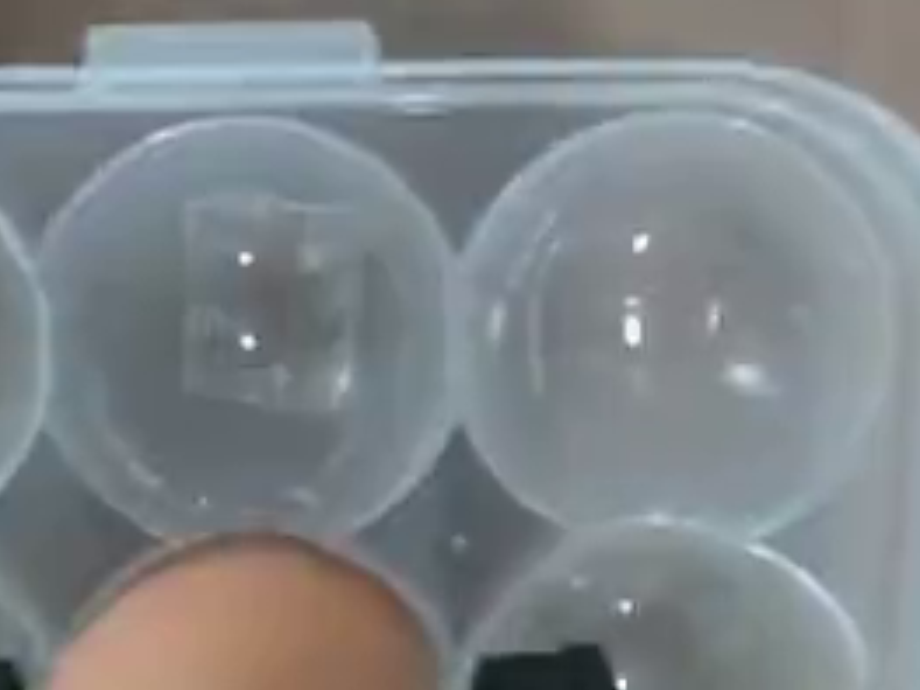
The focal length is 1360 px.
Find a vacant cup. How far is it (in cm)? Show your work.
Position in the image: (243, 274)
Endpoints: (248, 120), (248, 527)
Apparent size = 527 - 120 = 407 px
True size: about 4.9 cm
Distance from the camera = focal length * true size / apparent size = 1360 * 4.9 / 407 = 16.4 cm
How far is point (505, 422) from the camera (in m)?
0.16
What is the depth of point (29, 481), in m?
0.16
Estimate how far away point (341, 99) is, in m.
0.14
